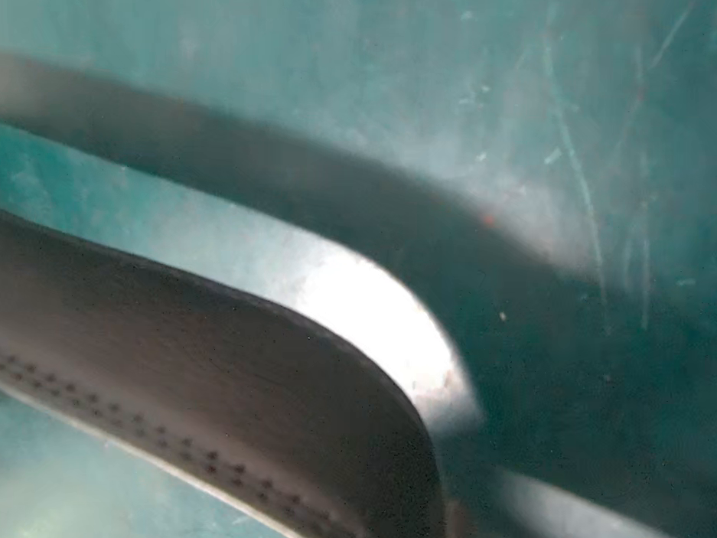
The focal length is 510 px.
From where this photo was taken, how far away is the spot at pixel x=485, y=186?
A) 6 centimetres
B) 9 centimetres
B

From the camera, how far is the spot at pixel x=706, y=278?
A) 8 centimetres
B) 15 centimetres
A

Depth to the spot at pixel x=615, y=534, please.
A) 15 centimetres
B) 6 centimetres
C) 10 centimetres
C

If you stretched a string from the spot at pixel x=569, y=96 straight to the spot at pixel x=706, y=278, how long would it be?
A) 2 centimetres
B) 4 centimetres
B

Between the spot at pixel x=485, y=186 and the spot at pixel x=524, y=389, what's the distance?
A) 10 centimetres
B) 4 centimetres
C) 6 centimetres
B

